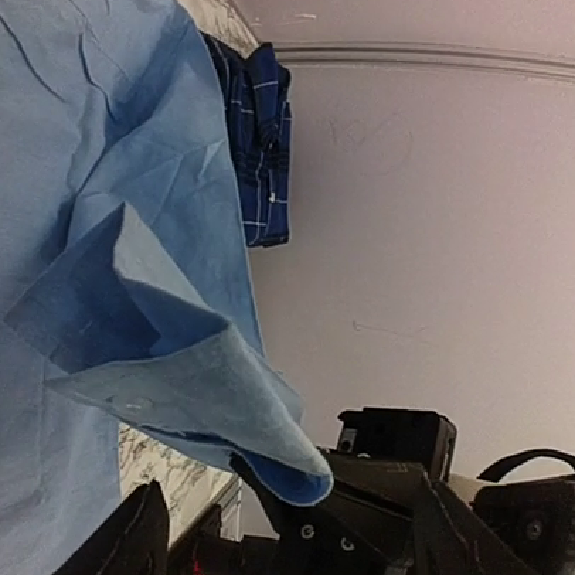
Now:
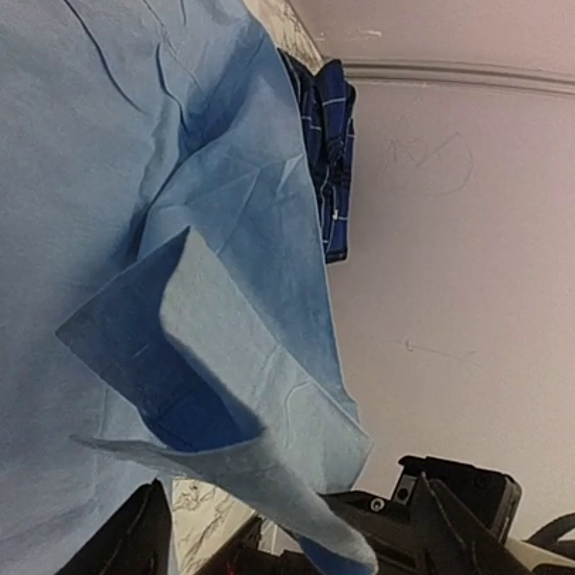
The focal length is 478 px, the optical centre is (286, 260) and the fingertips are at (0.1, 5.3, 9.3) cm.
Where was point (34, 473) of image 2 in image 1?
out of view
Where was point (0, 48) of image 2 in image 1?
out of view
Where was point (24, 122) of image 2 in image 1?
out of view
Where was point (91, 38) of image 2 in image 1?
[10, 33]
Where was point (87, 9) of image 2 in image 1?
[4, 4]
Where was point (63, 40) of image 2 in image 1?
out of view
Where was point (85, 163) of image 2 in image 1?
[10, 155]
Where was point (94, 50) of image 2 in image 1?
[14, 44]
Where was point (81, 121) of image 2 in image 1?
[5, 114]
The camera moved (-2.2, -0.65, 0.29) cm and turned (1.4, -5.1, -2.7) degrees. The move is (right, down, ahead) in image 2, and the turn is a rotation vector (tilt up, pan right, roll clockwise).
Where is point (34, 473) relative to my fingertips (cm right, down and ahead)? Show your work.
In image 1: out of view, so can't triangulate
Estimated depth: about 24.8 cm
Right of the camera: about -15.6 cm
Down from the camera: about 13.2 cm
From the fingertips = (right, down, depth) - fingertips = (-15.6, 13.2, 24.8) - (0.1, 5.3, 9.3) = (-15.7, 7.9, 15.5) cm
Between the fingers? no
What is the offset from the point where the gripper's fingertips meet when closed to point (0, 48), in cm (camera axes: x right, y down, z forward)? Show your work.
In image 1: out of view, so can't triangulate
Estimated depth: about 19.7 cm
Right of the camera: about -14.5 cm
Down from the camera: about -10.7 cm
From the fingertips = (right, down, depth) - fingertips = (-14.5, -10.7, 19.7) - (0.1, 5.3, 9.3) = (-14.6, -16.0, 10.4) cm
Between the fingers? no
